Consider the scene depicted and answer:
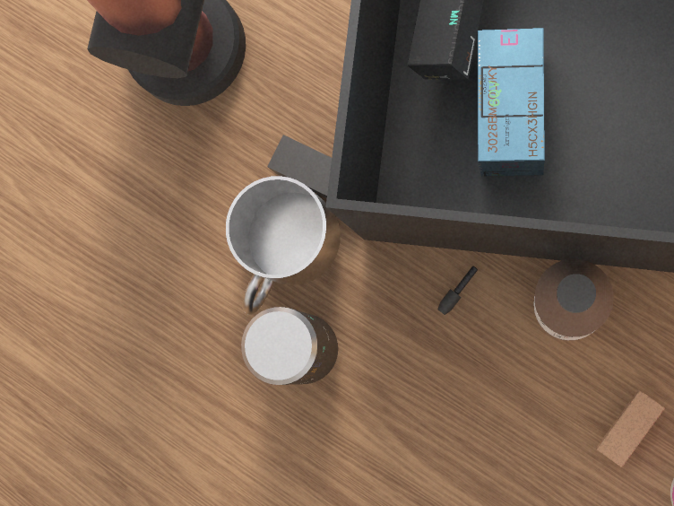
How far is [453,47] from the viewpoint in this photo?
3.346ft

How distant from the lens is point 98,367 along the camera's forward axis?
1159 mm

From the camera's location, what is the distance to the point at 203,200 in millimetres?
1160

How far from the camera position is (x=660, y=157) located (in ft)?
3.58

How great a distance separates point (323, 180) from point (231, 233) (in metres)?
0.10

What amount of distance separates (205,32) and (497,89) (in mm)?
279

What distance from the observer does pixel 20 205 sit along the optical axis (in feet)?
3.90

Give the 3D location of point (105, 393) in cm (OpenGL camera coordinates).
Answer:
(-22.4, -13.6, -115.5)

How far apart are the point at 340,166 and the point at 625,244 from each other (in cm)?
22.7

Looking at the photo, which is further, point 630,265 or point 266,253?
point 266,253

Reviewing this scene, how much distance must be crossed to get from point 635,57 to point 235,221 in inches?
15.75

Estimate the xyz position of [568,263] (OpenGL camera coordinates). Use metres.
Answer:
(0.190, -0.008, -0.976)

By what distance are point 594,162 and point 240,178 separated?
0.34 m

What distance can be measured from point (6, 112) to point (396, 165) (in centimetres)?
40.0

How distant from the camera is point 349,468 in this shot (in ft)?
3.65

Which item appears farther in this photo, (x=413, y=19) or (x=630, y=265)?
(x=413, y=19)

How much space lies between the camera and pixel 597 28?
1114mm

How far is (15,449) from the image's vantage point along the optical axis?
1.16 m

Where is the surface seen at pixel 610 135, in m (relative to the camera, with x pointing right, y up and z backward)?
(0.253, 0.108, -1.102)

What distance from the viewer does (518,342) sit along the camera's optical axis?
1099 millimetres
